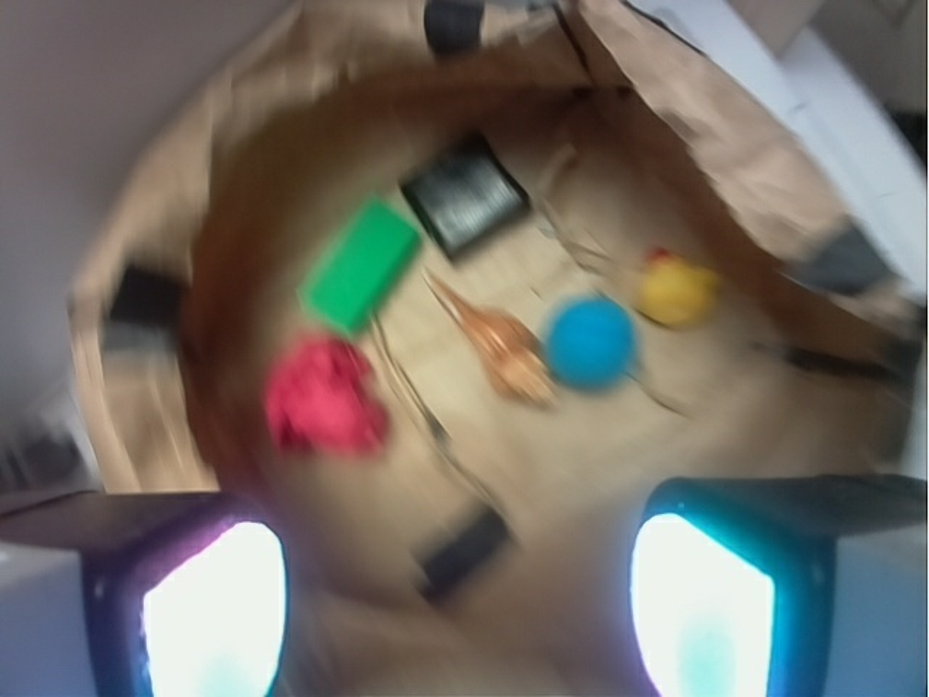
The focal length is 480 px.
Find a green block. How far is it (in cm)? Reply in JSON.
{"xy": [357, 263], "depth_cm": 23.2}
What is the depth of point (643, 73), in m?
0.128
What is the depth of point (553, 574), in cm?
22.2
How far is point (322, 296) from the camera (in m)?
0.232
